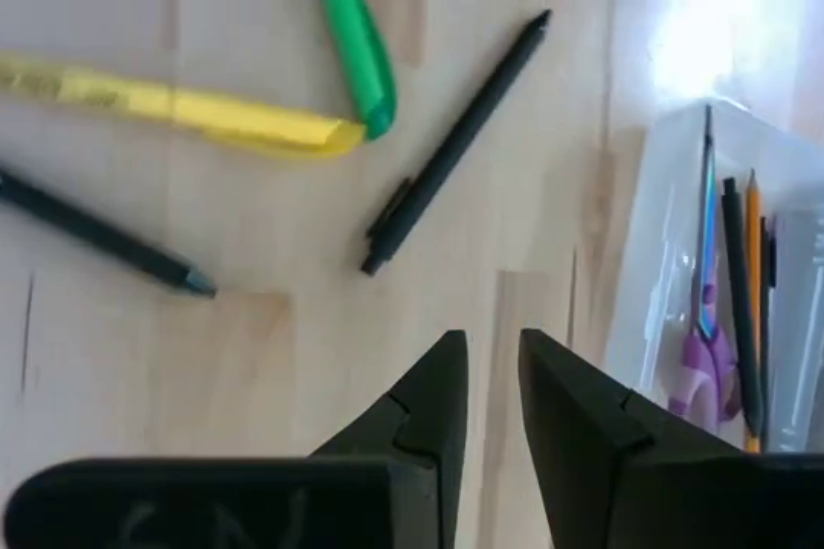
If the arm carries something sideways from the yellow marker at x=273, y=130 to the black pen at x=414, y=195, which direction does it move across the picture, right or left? right
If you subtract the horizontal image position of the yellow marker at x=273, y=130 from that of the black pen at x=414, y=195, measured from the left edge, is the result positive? yes
